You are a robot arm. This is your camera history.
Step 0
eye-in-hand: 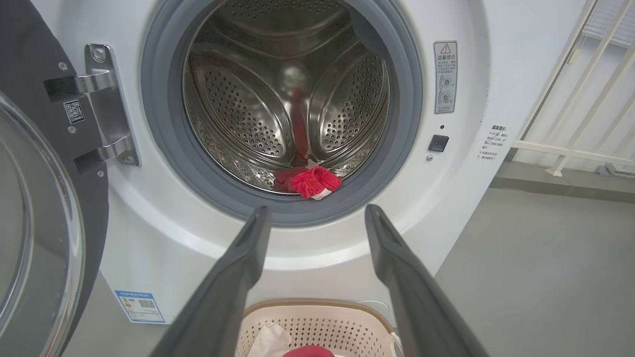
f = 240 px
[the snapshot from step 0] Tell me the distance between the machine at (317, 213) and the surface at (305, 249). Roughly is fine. 79 millimetres.
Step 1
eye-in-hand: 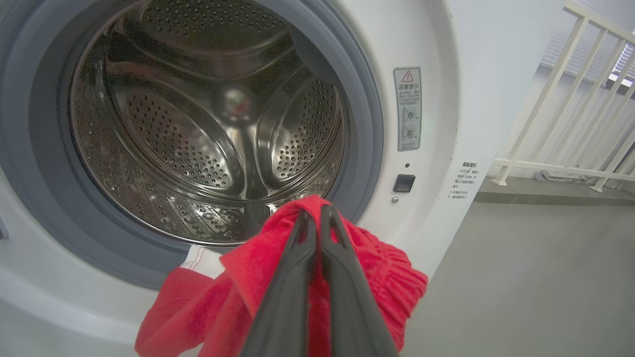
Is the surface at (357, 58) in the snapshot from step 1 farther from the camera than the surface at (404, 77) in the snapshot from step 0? No.
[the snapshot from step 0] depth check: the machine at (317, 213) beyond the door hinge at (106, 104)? Yes.
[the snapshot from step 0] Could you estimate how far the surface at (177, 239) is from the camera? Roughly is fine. 356 millimetres.
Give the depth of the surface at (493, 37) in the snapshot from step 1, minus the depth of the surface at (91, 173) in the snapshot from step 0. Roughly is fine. -49 millimetres.
